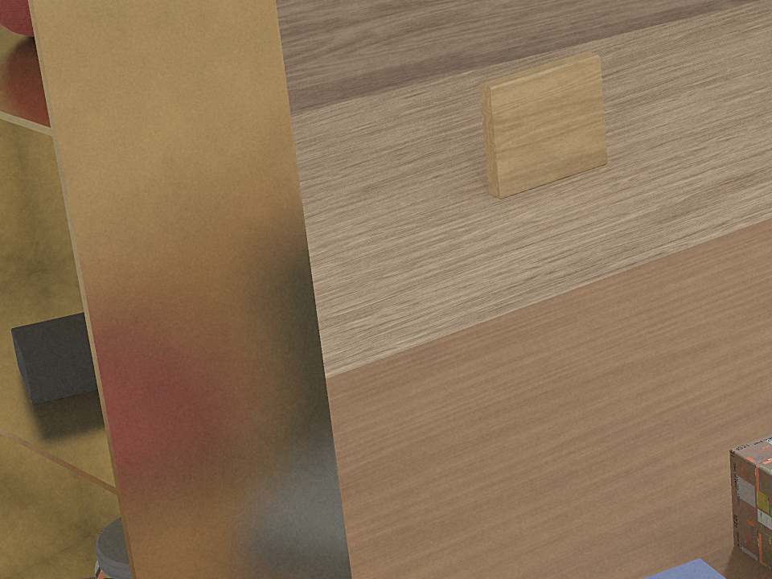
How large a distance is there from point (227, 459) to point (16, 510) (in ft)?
1.21

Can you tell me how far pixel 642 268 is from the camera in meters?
2.07

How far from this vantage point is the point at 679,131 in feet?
14.91

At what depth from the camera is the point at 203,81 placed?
124.8 cm

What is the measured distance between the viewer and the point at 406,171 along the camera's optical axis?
449.9cm

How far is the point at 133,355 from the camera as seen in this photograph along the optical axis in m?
1.26

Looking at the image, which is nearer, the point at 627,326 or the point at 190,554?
the point at 190,554

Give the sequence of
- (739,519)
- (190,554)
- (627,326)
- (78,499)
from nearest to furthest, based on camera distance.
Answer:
(190,554)
(739,519)
(78,499)
(627,326)

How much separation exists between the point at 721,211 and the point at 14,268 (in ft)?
8.86

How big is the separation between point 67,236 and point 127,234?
0.33 meters

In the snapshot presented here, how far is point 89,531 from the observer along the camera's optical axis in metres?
1.70

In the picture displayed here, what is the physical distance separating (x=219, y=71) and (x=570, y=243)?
284.4 cm

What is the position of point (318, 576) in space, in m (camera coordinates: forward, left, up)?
(1.410, 0.044, -0.189)

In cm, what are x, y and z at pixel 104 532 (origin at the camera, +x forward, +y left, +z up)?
(144.1, 18.8, -16.3)

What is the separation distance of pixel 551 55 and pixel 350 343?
1550mm

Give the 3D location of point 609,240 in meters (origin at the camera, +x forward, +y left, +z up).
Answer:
(4.054, -0.421, 0.092)

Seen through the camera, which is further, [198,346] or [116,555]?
[116,555]

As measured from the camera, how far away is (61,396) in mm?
1402

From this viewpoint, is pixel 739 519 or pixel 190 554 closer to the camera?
pixel 190 554

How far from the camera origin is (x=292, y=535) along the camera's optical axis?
1385 mm

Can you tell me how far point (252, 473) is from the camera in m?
1.35

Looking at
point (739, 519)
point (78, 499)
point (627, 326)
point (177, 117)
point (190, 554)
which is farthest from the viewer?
point (627, 326)

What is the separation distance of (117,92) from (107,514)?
539mm
